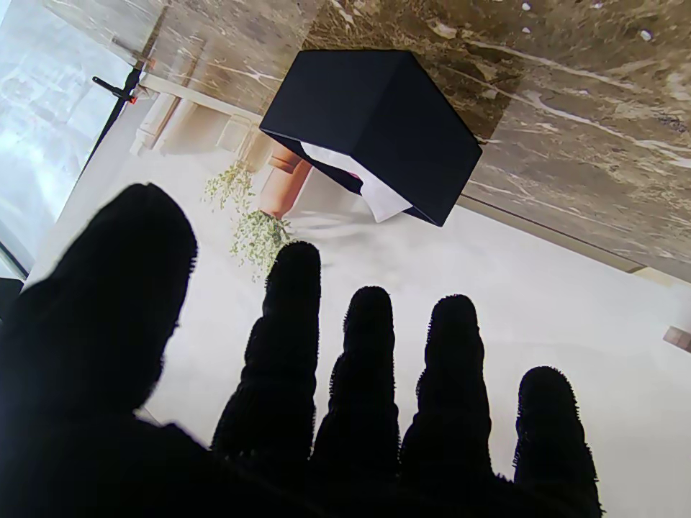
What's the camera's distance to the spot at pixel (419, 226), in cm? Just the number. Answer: 63
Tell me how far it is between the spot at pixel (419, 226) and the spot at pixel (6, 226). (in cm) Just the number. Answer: 197
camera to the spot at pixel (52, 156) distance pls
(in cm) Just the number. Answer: 162
